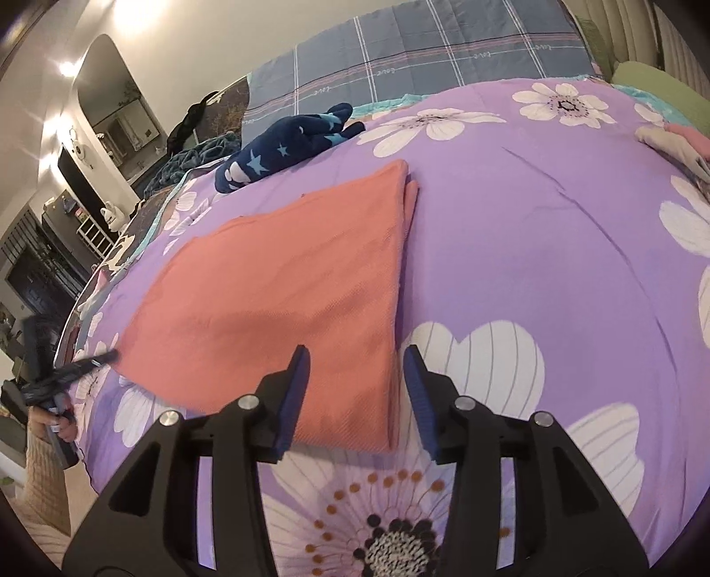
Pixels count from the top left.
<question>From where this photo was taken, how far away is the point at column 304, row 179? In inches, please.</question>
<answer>14.8</answer>
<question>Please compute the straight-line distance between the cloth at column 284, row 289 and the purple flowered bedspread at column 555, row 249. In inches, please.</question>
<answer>8.1</answer>
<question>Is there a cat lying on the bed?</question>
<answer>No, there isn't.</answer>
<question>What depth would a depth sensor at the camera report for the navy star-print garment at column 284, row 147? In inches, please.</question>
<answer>16.5</answer>
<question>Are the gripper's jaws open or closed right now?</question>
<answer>The gripper is open, with a gap between its two fingers.</answer>
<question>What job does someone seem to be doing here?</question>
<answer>Folding laundry on a bed</answer>
